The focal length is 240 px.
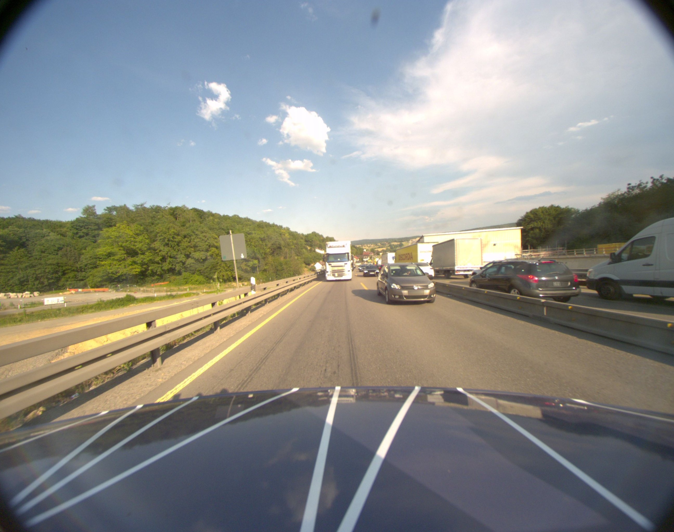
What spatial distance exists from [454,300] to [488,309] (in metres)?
2.18

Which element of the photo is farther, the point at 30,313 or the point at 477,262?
the point at 30,313

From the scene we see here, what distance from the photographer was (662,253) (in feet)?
22.4

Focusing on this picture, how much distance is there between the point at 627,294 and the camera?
303 inches

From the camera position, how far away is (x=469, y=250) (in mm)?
19065

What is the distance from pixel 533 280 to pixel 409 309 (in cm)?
390

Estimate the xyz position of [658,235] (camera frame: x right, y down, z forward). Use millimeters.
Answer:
(9439, -960, 6978)

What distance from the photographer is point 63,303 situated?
6715 centimetres

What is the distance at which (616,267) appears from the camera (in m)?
8.03

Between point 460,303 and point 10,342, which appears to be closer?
point 460,303

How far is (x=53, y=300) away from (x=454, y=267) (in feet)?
330

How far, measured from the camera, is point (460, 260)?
19148mm

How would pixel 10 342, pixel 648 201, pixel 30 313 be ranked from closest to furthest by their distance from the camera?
1. pixel 10 342
2. pixel 30 313
3. pixel 648 201

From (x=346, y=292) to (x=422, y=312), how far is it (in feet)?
22.4

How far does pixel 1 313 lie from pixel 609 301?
3869 inches

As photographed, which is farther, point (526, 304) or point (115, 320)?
point (115, 320)

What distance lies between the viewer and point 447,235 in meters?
62.1

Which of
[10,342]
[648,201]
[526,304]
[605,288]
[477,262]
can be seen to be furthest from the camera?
[648,201]

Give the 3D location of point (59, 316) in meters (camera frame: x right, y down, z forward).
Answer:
(-61.79, 10.69, 52.49)

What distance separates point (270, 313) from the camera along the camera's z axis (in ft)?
28.7

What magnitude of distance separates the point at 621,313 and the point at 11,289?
13757cm

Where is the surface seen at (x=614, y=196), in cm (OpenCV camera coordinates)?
(9191, -2408, 7875)

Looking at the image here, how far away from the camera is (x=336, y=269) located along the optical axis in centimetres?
2230
